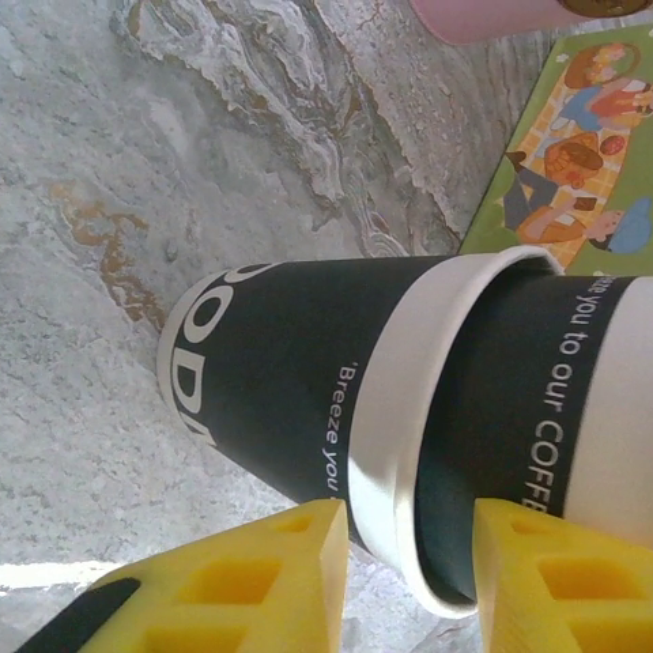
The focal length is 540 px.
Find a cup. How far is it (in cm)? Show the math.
Pixel: (319, 370)
Opposite edges: (444, 257), (468, 614)
Apparent span = √((468 − 444)² + (614 − 257)²) = 358 px
Physical span ≈ 7.6 cm
Depth = focal length × physical span / apparent span = 540 × 7.6 / 358 = 11.5 cm
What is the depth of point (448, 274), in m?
0.109
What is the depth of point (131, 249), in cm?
15.8
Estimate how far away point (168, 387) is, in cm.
16.4
